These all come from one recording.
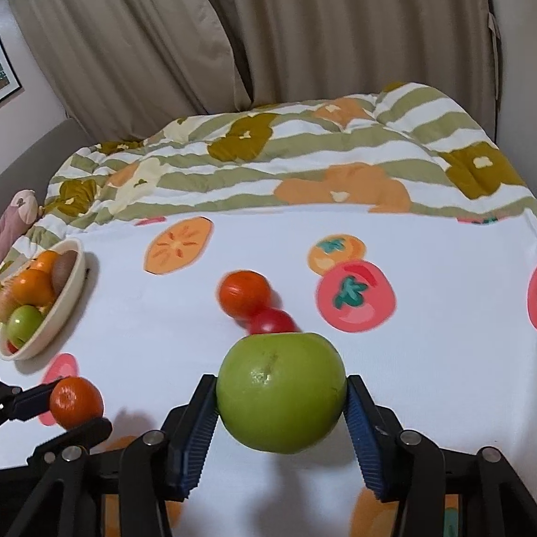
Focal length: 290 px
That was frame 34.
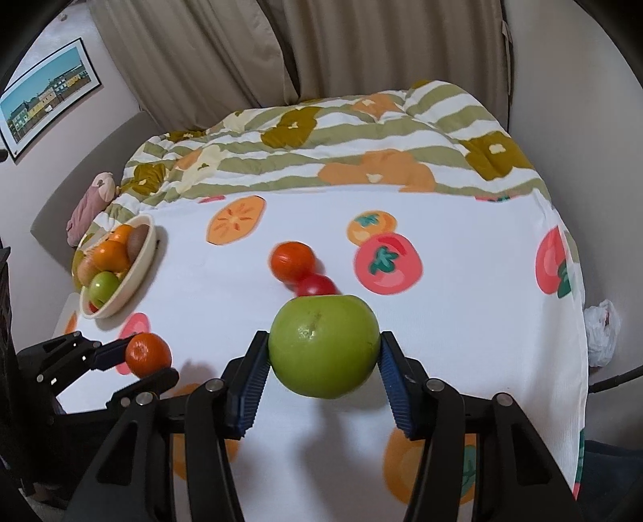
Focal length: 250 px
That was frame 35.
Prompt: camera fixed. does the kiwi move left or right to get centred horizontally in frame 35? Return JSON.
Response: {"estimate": "right"}

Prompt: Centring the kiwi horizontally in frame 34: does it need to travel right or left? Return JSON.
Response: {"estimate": "right"}

